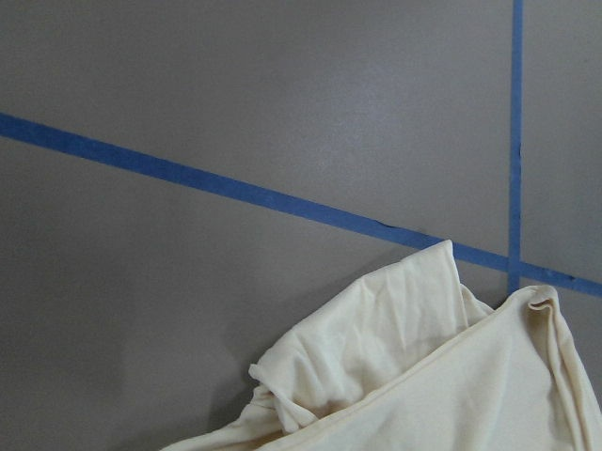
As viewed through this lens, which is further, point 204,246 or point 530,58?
point 530,58

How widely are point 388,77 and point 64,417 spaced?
245mm

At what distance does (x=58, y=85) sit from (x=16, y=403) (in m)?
0.137

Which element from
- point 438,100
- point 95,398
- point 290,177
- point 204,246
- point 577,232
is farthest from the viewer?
point 577,232

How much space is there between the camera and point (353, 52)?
26.5 cm

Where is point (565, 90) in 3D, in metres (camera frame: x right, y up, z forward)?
(0.202, 0.105, 0.333)

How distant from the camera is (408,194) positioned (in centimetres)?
25.9

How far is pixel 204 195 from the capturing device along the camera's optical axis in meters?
0.214

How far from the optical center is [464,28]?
0.999ft

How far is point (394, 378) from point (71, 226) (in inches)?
6.53

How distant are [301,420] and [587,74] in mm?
346

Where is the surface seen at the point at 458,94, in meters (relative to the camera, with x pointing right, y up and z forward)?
(0.104, 0.089, 0.290)

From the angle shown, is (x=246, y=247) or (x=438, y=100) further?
(x=438, y=100)

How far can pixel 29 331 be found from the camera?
0.581 ft

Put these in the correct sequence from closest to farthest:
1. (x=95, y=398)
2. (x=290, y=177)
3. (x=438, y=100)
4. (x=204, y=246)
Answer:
(x=95, y=398) → (x=204, y=246) → (x=290, y=177) → (x=438, y=100)

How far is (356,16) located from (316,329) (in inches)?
7.59

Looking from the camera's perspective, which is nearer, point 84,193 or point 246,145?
point 84,193

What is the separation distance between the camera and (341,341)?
0.213 metres

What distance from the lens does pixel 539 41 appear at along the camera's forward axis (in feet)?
1.092

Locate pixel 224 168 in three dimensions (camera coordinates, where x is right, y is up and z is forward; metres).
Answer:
(-0.039, 0.030, 0.221)

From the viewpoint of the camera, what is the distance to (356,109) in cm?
25.8

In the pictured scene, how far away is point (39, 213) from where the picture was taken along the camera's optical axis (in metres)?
0.187

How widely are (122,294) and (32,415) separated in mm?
57
